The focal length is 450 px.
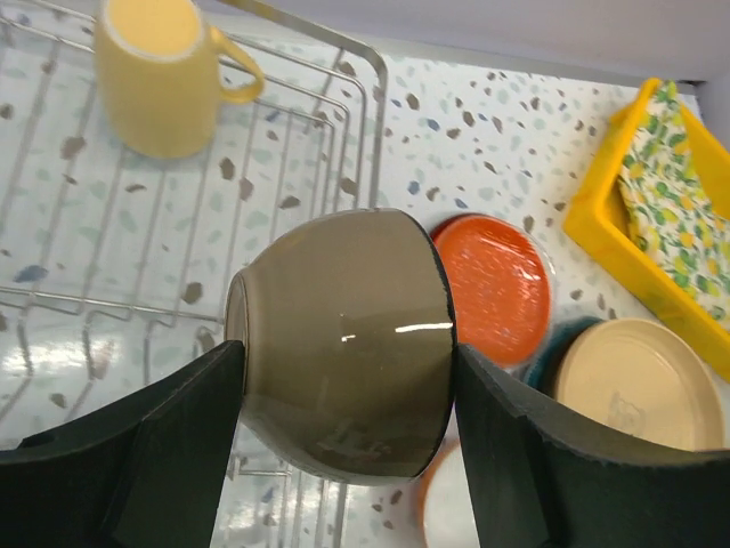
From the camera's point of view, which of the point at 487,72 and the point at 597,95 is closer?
the point at 487,72

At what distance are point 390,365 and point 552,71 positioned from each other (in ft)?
1.921

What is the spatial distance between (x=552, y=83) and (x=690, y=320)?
13.22 inches

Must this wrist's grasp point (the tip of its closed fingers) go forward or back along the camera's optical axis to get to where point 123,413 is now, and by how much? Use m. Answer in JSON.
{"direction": "back", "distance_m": 0.063}

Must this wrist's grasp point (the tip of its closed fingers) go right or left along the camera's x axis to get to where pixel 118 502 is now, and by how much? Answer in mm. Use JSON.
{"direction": "left", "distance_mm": 31}

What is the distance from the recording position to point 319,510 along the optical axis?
36.3 cm

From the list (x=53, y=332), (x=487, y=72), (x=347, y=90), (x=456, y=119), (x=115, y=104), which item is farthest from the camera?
(x=487, y=72)

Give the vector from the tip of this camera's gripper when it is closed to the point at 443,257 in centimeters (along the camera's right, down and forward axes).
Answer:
(7.6, -4.4, 27.8)

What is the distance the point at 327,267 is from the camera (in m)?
0.138

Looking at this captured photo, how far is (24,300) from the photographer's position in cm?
31.3

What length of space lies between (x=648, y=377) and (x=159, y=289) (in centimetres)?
48.7

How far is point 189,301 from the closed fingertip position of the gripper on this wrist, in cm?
24.8

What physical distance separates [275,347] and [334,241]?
0.039 m

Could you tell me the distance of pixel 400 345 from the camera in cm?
13.0

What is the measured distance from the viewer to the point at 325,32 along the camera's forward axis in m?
0.320

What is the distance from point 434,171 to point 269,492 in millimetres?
340

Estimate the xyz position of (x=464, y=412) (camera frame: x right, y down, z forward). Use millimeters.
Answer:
(25, 37, 121)

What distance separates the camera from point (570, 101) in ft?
1.891

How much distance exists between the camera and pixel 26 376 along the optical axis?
1.001 ft

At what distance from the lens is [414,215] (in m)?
0.451

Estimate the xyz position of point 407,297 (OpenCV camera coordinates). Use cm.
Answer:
(1.1, 0.6, 13.4)

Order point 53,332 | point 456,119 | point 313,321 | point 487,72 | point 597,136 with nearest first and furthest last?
point 313,321 → point 53,332 → point 456,119 → point 487,72 → point 597,136

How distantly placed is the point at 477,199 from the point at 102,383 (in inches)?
15.31

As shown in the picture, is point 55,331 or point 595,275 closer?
point 55,331

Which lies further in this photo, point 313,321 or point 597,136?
point 597,136

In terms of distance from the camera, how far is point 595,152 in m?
0.576

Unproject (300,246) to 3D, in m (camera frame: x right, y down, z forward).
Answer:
(-0.023, -0.010, 0.144)
